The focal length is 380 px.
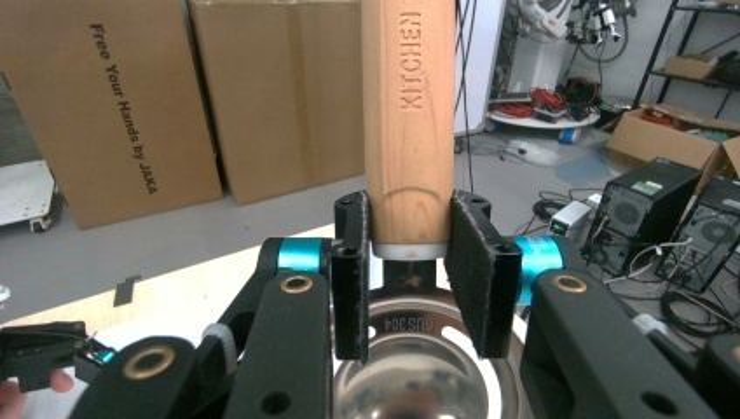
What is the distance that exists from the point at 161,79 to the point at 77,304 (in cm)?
128.7

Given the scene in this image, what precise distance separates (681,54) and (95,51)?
3.27 m

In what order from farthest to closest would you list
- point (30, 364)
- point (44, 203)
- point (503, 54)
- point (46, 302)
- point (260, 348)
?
point (503, 54) → point (44, 203) → point (46, 302) → point (30, 364) → point (260, 348)

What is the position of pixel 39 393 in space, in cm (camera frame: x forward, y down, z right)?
(38.1, 18.7, -33.4)

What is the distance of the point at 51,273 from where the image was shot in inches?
56.31

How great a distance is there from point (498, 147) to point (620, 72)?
119.9cm

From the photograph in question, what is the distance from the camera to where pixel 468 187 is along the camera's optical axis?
208.8 centimetres

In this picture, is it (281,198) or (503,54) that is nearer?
(281,198)

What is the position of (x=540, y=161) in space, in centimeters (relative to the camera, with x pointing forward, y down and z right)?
(235.6, -29.5, 106.1)

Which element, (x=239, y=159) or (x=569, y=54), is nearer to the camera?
(x=239, y=159)

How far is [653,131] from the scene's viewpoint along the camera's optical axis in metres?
2.08

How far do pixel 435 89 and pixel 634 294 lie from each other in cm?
164.7

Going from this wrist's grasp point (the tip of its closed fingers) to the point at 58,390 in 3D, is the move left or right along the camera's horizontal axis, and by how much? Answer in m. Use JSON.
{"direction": "left", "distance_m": 0.268}

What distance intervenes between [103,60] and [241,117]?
52.5cm

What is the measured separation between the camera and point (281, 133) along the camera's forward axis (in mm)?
1791

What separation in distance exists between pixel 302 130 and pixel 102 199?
0.92 m

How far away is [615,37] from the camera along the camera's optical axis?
2362 millimetres

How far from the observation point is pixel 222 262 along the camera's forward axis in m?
0.57

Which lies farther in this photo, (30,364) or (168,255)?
(168,255)

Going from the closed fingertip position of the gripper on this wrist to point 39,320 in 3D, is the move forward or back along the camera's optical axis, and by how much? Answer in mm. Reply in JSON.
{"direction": "forward", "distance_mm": 367}

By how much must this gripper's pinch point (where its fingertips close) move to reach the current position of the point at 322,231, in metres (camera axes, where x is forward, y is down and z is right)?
(0.528, 0.031, -0.089)

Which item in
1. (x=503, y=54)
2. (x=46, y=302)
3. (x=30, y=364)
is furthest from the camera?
(x=503, y=54)

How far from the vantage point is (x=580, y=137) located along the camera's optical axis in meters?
2.71

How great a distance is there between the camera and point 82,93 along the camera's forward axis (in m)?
1.42

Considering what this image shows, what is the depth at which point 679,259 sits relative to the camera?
136.6cm

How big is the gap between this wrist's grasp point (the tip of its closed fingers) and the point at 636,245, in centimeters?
161.1

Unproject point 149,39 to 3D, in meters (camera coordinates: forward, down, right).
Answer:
(1.439, -0.648, -0.842)
